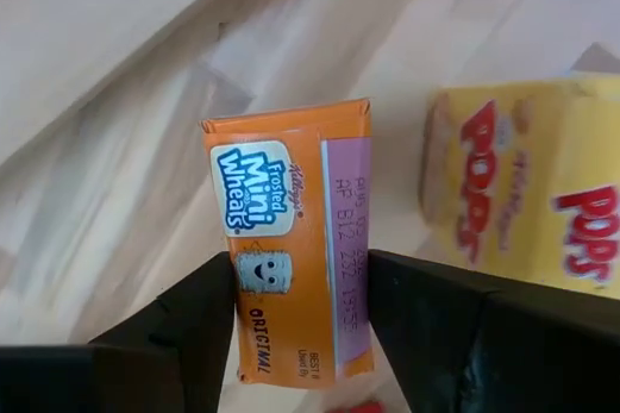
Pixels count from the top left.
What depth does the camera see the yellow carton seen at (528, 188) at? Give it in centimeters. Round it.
I'd estimate 11 cm.
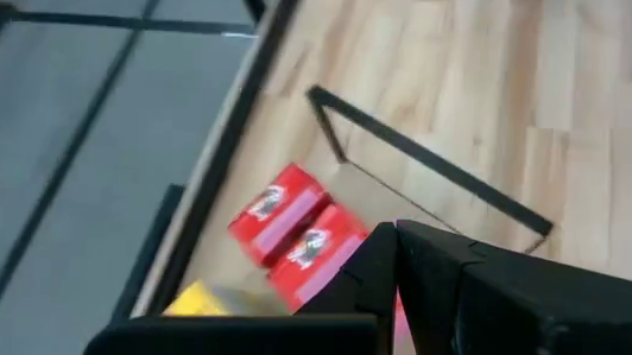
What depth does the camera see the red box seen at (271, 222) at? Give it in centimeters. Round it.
I'd estimate 27 cm.
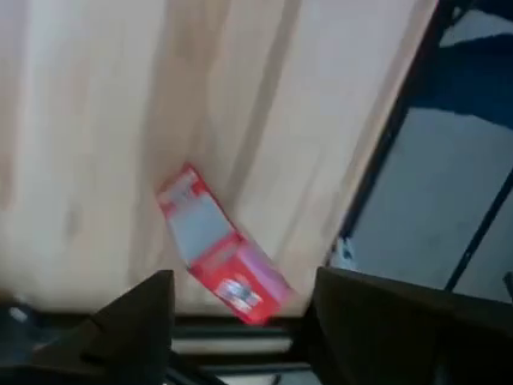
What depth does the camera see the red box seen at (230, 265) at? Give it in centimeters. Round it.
I'd estimate 24 cm.
